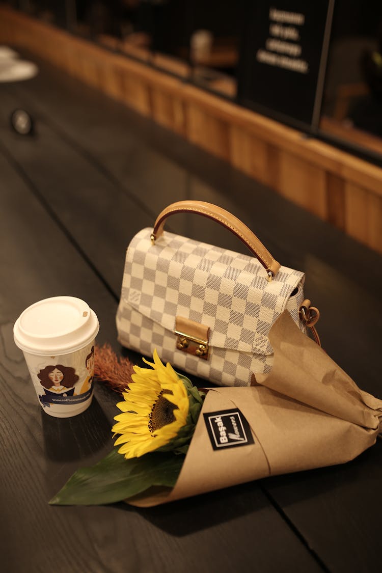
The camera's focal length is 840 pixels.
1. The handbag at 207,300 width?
0.236 meters.
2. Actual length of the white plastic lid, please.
0.092 meters.
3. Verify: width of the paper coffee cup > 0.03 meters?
Yes.
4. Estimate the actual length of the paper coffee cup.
0.130 meters.
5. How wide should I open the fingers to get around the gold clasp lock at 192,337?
0.043 meters.
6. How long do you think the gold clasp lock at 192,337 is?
0.060 meters.
